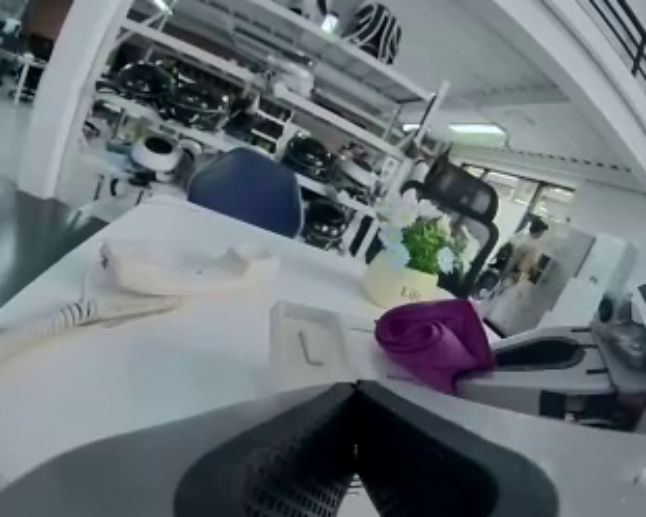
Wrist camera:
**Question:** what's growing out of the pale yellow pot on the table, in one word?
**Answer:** flowers

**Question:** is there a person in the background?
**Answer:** yes, there is

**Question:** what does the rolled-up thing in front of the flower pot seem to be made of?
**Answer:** it seems to be made of soft fabric.

**Question:** What's the distance from my viewpoint to the cloth at (433, 339), in metres?
**Answer:** 0.21

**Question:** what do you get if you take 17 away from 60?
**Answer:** it's 43

